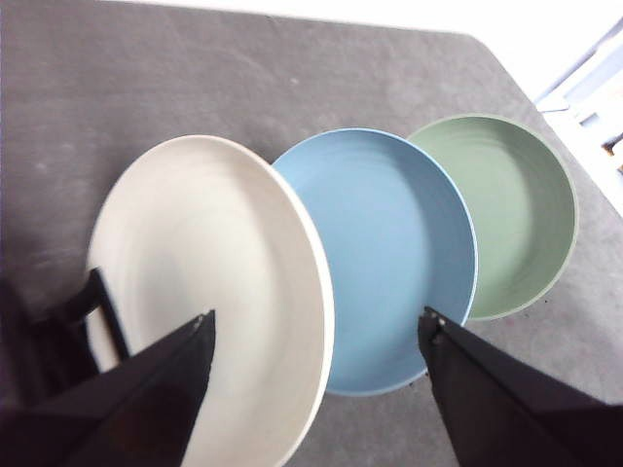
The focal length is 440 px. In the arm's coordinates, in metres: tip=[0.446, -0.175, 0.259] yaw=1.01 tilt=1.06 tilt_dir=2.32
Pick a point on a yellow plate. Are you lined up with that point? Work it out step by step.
Yellow plate: pixel (209, 293)
Where the gripper would land if lowered straight down: (173, 466)
Offset right in the image ≈ -0.010 m (measured parallel to the ground, though from here the point appears right of the landing spot)
Offset up in the image ≈ 0.084 m
Image right, in the arm's axes = (cos(yaw), sin(yaw)) = (cos(1.01), sin(1.01)) = (0.532, 0.847)
Image up, in the arm's axes = (-sin(yaw), cos(yaw)) = (-0.847, 0.532)
Move = offset right × image right + offset up × image up = -0.010 × (0.532, 0.847) + 0.084 × (-0.847, 0.532) = (-0.076, 0.036) m
Target = tip + move = (0.446, -0.175) + (-0.076, 0.036) = (0.370, -0.139) m
Length of the move = √((-0.076)² + 0.036²) = 0.084 m
Lined up (within 0.02 m)? 0.084 ≥ 0.02, so no
